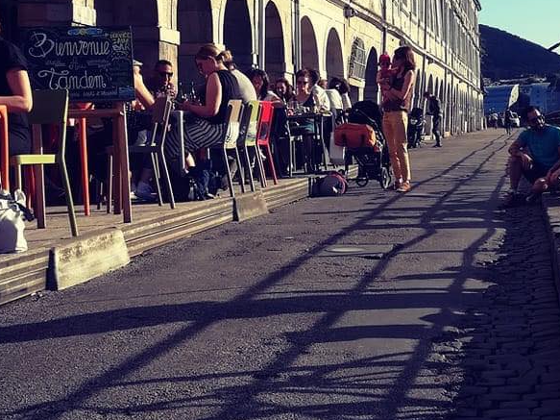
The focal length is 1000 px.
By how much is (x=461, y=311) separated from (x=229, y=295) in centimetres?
135

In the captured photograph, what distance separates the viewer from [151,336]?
190 inches

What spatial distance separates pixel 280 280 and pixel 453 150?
2374 cm

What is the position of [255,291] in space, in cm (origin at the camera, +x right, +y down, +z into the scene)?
(-14, 47, 597)

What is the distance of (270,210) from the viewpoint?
444 inches

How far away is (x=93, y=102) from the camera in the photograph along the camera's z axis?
891 centimetres

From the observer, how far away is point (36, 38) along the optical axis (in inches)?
351

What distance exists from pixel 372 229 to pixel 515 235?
4.17 ft

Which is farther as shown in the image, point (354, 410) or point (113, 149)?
point (113, 149)

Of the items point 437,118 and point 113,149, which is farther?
point 437,118

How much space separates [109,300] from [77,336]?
952 mm

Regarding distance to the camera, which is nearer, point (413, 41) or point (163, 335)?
point (163, 335)

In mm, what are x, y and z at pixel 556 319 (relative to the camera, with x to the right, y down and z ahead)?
(1413, 557, 5105)

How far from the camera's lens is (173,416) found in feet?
11.8

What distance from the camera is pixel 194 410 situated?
12.0 ft

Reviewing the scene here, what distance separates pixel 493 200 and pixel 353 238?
4.04 meters

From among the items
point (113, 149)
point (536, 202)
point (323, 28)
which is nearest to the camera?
point (113, 149)

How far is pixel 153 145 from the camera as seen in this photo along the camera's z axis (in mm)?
9737

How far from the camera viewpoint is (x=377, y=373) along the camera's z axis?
4.09m

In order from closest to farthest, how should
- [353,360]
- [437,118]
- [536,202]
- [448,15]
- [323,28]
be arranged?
1. [353,360]
2. [536,202]
3. [323,28]
4. [437,118]
5. [448,15]

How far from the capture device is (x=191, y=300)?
18.8ft

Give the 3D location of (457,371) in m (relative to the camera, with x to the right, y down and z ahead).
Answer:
(0.73, 0.66, 4.17)

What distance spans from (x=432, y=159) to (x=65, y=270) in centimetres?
1804
